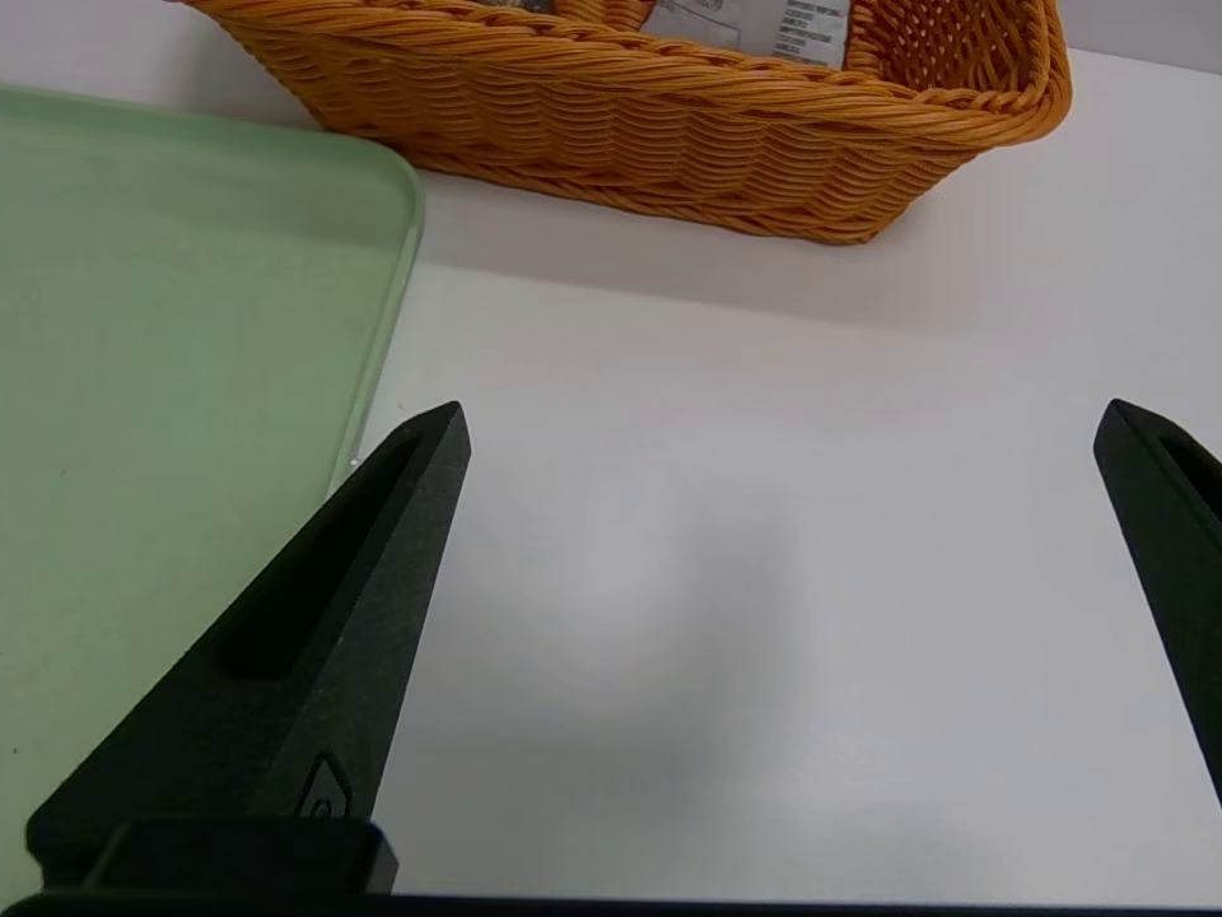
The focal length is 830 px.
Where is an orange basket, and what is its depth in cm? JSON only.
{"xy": [649, 115], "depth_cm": 26.9}
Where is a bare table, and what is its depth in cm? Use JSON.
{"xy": [778, 511], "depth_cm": 26.8}
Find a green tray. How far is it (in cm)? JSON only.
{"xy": [79, 383], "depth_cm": 25.2}
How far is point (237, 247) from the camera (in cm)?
28.9
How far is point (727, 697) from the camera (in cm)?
23.2
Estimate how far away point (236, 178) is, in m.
0.305
